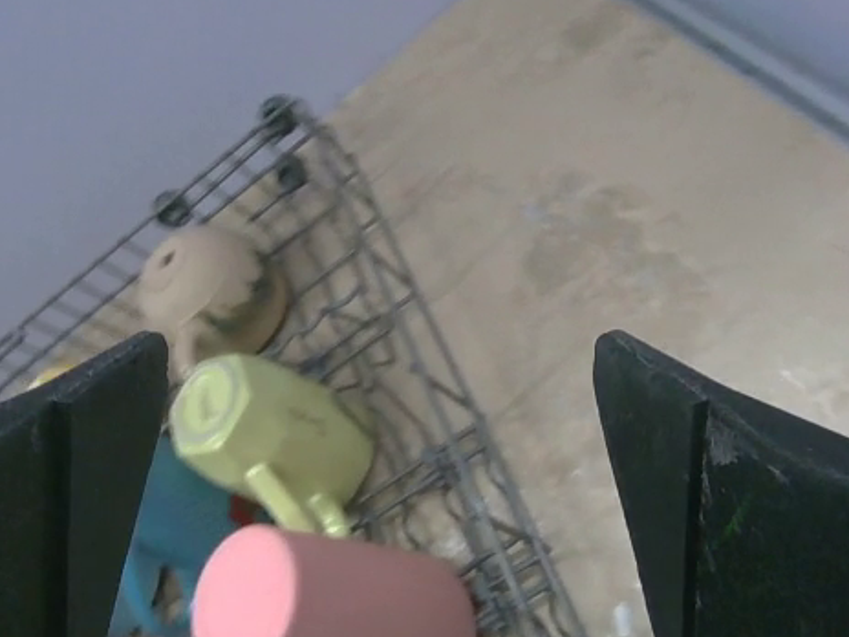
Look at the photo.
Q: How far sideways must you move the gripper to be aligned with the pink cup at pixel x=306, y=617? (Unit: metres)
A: 0.031 metres left
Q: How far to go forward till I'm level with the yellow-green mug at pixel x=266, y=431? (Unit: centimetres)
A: 9.8 centimetres
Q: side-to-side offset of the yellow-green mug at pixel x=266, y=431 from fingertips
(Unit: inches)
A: 2.5 inches left
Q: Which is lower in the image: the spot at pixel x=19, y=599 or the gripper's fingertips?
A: the spot at pixel x=19, y=599
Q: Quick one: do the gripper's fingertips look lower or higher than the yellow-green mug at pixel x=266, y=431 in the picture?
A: higher
